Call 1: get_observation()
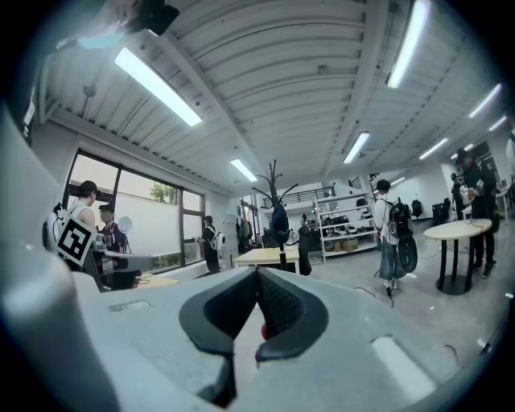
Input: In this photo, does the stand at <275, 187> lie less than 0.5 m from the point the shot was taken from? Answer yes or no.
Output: No.
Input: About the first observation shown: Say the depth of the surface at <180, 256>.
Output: 2.71 m.
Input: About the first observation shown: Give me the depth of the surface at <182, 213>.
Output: 3.01 m.
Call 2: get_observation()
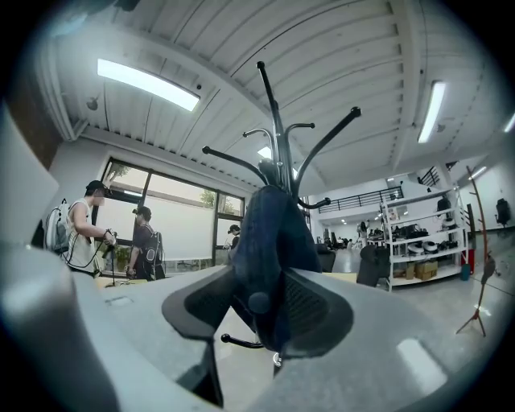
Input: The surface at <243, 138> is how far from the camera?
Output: 1.86 m.
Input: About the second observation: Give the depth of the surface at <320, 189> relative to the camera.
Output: 3.41 m.
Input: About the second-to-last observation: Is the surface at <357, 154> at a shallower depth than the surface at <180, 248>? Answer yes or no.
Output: Yes.
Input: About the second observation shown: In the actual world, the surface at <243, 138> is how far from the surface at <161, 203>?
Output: 2.14 m.
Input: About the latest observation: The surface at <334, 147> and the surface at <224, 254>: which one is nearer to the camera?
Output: The surface at <334, 147>.
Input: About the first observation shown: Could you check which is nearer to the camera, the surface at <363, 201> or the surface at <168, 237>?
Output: The surface at <168, 237>.
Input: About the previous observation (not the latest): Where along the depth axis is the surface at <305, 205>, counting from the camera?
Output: 5.23 m.
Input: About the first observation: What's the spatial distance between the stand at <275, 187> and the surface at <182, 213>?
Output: 3.04 m.
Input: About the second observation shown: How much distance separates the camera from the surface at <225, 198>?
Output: 3.36 m.
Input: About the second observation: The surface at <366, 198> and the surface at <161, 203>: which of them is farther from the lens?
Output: The surface at <366, 198>.
